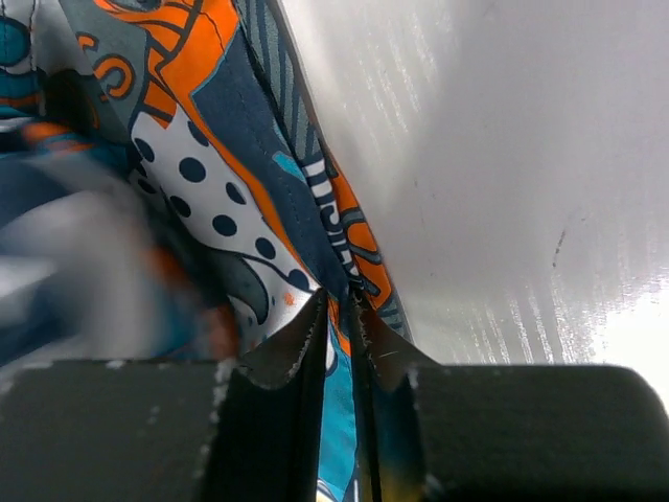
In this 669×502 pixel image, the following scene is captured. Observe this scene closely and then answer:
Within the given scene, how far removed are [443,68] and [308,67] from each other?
43 millimetres

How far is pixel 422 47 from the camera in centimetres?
9.6

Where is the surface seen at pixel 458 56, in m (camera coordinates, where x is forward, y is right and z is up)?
(0.093, 0.025, 0.047)

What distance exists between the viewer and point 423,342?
0.564 feet

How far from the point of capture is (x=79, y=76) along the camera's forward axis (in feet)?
0.495

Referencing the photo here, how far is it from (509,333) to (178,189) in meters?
0.134

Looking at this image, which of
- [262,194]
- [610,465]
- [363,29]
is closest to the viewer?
[610,465]

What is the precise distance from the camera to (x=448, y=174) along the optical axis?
0.114m

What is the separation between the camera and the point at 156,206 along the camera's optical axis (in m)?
0.171

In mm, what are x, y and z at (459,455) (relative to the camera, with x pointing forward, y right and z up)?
(30, 8, -15)

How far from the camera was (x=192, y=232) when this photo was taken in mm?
168

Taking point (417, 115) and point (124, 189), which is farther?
point (124, 189)

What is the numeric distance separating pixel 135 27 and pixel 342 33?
0.065 metres

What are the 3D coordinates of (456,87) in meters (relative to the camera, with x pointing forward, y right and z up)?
(0.098, 0.026, 0.041)

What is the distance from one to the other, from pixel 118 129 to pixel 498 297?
0.157 metres

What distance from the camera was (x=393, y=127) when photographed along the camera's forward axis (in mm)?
115

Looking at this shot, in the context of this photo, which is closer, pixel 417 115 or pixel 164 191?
pixel 417 115

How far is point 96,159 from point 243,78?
85 millimetres

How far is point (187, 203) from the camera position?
159 mm

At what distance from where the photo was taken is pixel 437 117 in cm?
10.5

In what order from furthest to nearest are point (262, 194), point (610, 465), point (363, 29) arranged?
point (262, 194), point (363, 29), point (610, 465)

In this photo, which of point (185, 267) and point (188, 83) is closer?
point (188, 83)

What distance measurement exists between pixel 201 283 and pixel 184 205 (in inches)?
1.45
